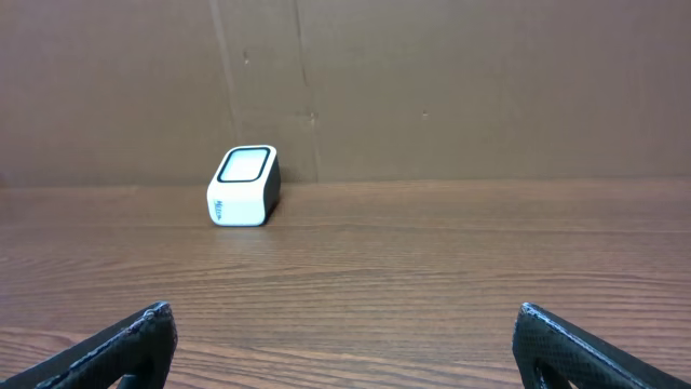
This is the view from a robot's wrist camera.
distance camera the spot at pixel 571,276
Roughly 14.5 in
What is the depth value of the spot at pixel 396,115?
Roughly 23.1 in
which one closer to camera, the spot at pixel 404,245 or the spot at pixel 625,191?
The spot at pixel 404,245
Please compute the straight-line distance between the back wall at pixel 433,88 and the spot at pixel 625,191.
Roughly 12.8 in
